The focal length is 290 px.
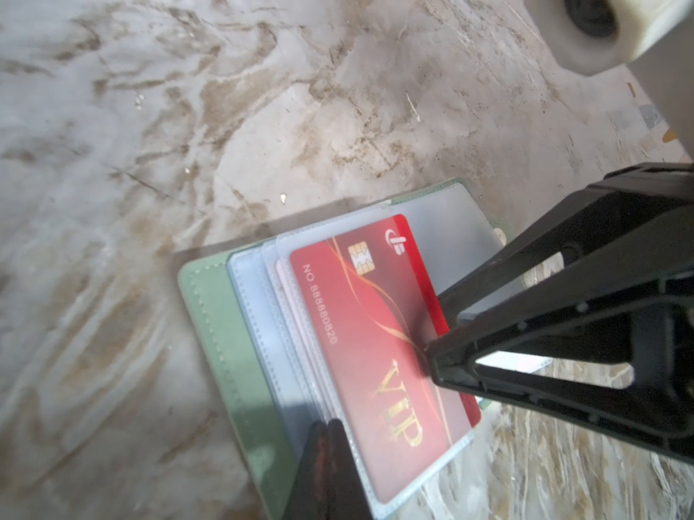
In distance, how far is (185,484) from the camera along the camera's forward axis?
78 mm

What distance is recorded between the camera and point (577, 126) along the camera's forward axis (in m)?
0.316

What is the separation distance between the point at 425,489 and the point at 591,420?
0.064 metres

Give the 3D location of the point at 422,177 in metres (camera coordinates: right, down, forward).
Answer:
(0.042, -0.042, 0.170)

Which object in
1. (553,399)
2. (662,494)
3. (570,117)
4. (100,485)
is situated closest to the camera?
(100,485)

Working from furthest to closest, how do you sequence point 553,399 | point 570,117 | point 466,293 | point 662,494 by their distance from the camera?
point 570,117
point 662,494
point 466,293
point 553,399

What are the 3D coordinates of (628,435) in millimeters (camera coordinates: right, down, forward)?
(81, 48, 89)

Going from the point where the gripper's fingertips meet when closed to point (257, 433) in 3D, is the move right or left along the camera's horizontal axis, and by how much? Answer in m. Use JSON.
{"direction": "left", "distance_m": 0.020}

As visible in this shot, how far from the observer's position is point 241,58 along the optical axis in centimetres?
12.9

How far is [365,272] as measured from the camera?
110 millimetres

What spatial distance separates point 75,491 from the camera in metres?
0.066

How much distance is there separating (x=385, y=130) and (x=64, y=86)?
13.5cm

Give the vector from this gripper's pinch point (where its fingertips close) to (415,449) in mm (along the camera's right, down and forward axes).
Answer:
(32, 8, 13)

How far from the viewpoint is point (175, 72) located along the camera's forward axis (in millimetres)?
111

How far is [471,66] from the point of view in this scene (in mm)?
237

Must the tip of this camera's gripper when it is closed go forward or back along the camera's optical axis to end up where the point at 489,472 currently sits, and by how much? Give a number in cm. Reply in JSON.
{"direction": "forward", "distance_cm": 4.6}

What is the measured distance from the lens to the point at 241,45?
131 millimetres

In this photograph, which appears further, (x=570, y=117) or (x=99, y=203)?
(x=570, y=117)

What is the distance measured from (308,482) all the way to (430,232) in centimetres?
11.6

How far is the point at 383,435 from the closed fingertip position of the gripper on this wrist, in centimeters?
2.2

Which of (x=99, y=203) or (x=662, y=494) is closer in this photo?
(x=99, y=203)

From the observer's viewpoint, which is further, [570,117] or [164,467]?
[570,117]

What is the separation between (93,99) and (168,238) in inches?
1.96

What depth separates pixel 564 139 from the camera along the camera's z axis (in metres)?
0.291

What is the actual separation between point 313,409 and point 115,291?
0.070 m

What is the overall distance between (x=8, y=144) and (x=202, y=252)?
59 millimetres

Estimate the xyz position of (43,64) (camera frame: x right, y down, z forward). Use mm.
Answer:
(-97, -58, 89)
